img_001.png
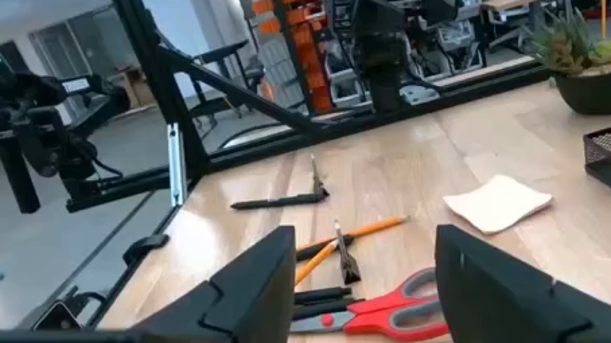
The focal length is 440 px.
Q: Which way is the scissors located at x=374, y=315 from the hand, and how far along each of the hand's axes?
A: right 3.1 cm / down 16.2 cm / forward 17.1 cm
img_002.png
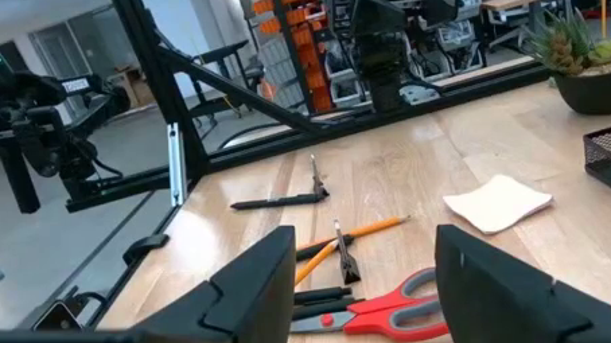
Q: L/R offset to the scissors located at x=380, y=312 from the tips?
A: right 3.5 cm
